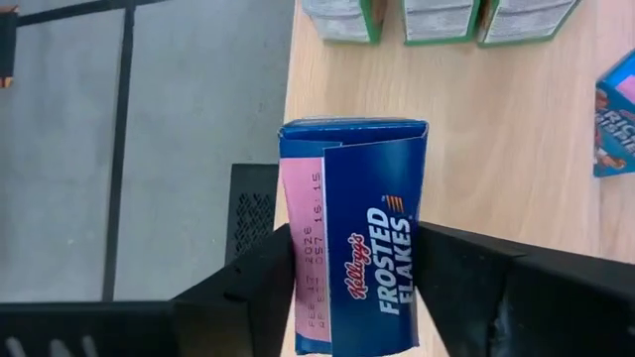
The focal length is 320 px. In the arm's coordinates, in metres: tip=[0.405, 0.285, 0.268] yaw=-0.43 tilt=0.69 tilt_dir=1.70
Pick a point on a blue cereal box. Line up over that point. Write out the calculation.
Blue cereal box: at (351, 158)
Where the gripper would land: (350, 237)
Offset right in the picture ≈ 0.011 m
Offset up in the picture ≈ 0.019 m
Picture right, in the arm's axes = (cos(yaw), sin(yaw)) = (cos(-0.43), sin(-0.43)) = (0.909, -0.417)
Picture up, in the arm's axes = (-sin(yaw), cos(yaw)) = (0.417, 0.909)
Move = offset right · picture right + offset up · picture up = 0.011 · (0.909, -0.417) + 0.019 · (0.417, 0.909) = (0.018, 0.013) m
Target = tip + move = (0.405, 0.285) + (0.018, 0.013) = (0.423, 0.298) m
Distance to move = √(0.018² + 0.013²) = 0.022 m
Lined up before moving (within 0.02 m)? 0.022 ≥ 0.02, so no
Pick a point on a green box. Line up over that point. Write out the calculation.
Green box: at (347, 20)
Where the gripper would land: (350, 237)
Offset right in the picture ≈ -0.017 m
Offset up in the picture ≈ 0.133 m
Picture right, in the arm's axes = (cos(yaw), sin(yaw)) = (cos(-0.43), sin(-0.43)) = (0.909, -0.417)
Picture up, in the arm's axes = (-sin(yaw), cos(yaw)) = (0.417, 0.909)
Move = offset right · picture right + offset up · picture up = -0.017 · (0.909, -0.417) + 0.133 · (0.417, 0.909) = (0.040, 0.128) m
Target = tip + move = (0.405, 0.285) + (0.040, 0.128) = (0.445, 0.413) m
Distance to move = √(0.040² + 0.128²) = 0.134 m
Lined up before moving (within 0.02 m)? 0.134 ≥ 0.02, so no
